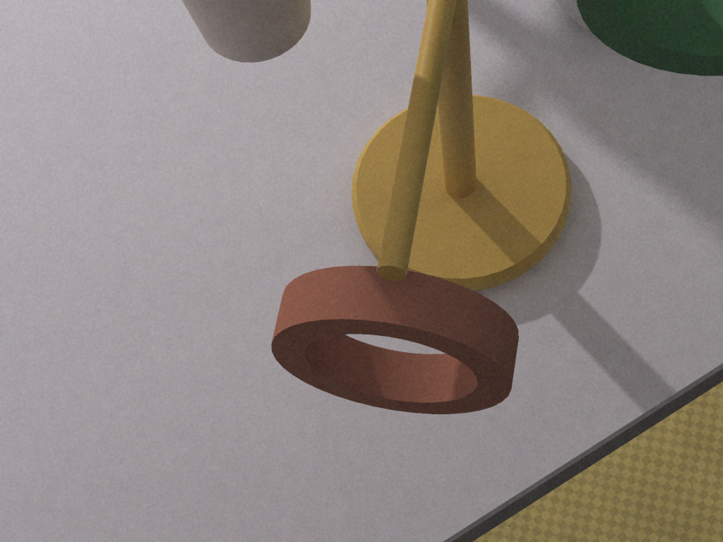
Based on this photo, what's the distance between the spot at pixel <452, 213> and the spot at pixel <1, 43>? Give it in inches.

Straight line: 12.7 inches.

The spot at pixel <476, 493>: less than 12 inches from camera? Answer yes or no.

No.

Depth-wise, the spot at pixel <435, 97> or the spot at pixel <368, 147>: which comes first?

the spot at pixel <435, 97>

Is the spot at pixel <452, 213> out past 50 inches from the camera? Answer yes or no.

No.

